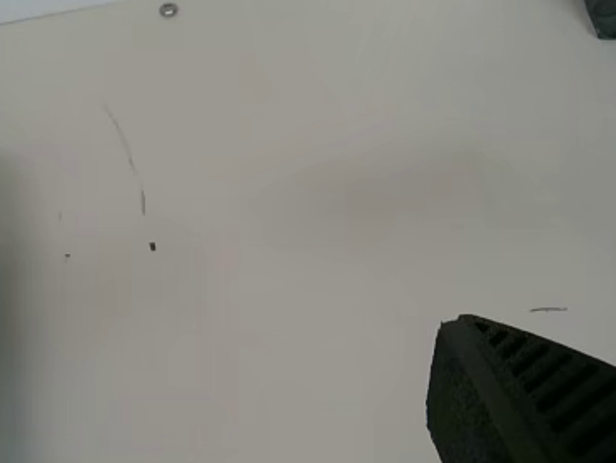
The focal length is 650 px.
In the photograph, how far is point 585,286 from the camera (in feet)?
1.409

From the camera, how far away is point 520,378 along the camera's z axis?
10.0 centimetres

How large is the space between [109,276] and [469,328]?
13.49 inches

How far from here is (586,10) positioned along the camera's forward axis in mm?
533

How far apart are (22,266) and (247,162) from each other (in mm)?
169

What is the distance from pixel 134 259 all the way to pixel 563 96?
12.89 inches

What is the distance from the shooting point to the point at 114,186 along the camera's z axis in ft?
1.468

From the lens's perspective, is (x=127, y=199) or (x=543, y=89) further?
(x=543, y=89)

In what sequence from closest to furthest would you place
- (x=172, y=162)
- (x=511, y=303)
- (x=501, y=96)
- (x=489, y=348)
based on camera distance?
(x=489, y=348), (x=511, y=303), (x=172, y=162), (x=501, y=96)

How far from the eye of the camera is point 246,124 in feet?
1.558

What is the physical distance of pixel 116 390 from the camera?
0.384 m

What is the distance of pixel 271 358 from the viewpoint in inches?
15.66

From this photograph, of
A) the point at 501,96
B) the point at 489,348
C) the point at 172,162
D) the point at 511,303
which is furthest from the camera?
the point at 501,96

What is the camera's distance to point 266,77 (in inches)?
19.46

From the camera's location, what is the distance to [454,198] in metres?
0.455

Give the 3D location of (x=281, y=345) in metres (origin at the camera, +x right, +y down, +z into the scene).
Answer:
(-0.017, 0.071, 0.402)

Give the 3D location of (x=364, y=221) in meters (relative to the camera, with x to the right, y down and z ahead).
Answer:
(0.037, -0.006, 0.444)

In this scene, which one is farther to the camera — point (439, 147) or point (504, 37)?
point (504, 37)

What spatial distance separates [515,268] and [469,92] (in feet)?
0.457

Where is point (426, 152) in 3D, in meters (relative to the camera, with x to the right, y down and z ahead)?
(0.081, -0.054, 0.471)

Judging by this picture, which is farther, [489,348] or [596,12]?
[596,12]

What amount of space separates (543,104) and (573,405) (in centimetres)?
43.6

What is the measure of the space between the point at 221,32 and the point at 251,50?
0.030 m
